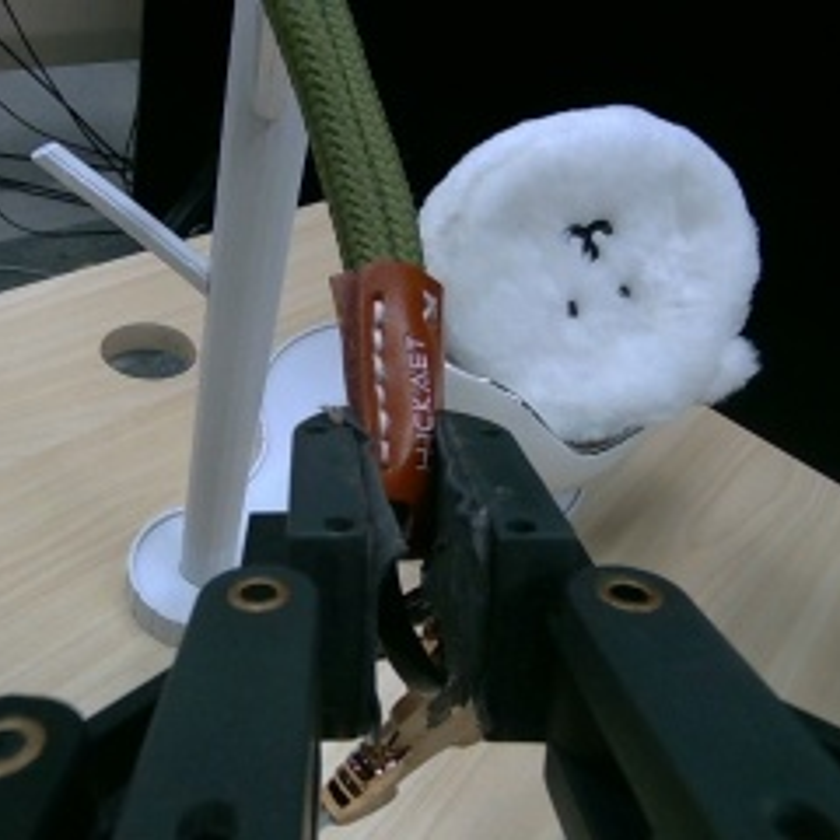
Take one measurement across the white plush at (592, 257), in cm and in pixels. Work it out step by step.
Real size ≈ 12.3 cm
Edges: (559, 113), (632, 427)
Size in pixels = √((632 − 559)² + (427 − 113)²) = 322 px
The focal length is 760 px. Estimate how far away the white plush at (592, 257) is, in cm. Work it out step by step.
Depth = focal length × real size ÷ size in pixels = 760 × 12.3 ÷ 322 = 29.0 cm
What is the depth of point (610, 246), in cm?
30.1
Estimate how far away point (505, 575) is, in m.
0.069
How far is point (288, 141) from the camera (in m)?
0.175
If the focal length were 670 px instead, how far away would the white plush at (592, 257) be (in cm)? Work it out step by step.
Depth = focal length × real size ÷ size in pixels = 670 × 12.3 ÷ 322 = 25.6 cm
